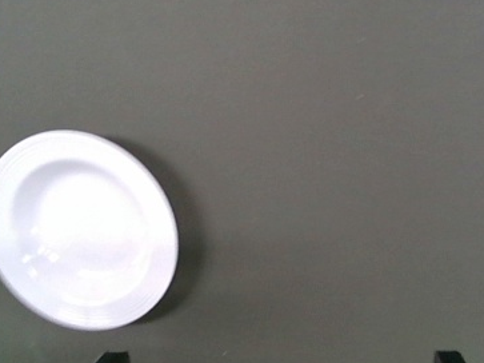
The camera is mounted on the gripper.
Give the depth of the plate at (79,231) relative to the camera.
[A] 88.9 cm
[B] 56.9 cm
[B]
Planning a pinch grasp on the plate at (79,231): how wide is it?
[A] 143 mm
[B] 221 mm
[B]
